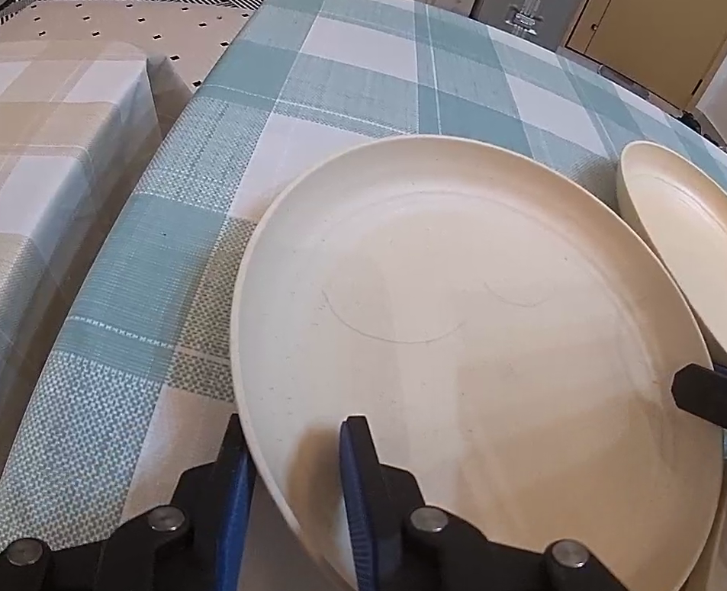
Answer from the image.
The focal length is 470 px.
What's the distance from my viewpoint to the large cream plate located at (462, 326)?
About 7.3 in.
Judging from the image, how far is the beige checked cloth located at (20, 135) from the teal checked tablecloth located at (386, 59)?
Best guess: 12.9 in.
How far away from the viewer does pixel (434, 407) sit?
Approximately 6.4 in.
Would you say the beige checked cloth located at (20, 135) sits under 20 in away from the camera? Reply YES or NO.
YES
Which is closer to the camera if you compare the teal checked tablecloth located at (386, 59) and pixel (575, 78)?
It looks like the teal checked tablecloth located at (386, 59) is nearer.
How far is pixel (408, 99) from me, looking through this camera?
Looks like 11.4 in.
